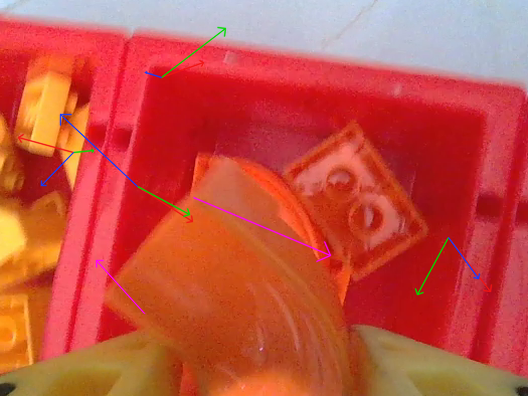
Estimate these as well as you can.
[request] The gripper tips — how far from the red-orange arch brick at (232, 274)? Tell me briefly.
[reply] 1.2 in away.
